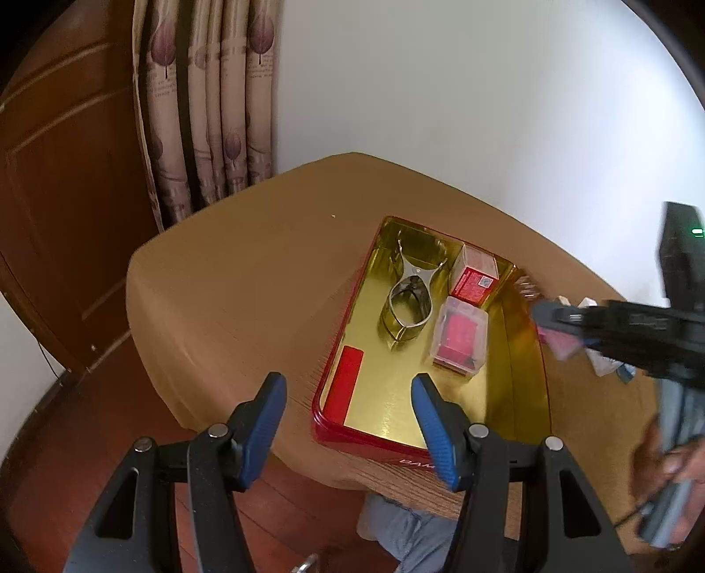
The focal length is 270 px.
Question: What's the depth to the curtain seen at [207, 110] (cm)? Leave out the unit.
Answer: 50.4

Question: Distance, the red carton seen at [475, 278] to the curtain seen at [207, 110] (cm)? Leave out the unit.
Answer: 74.2

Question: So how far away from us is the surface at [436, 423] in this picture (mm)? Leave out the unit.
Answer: 83

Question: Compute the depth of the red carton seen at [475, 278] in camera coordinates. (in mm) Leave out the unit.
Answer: 275

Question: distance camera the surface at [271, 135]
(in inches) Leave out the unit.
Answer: 28.3

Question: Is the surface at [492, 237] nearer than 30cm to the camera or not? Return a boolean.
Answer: False

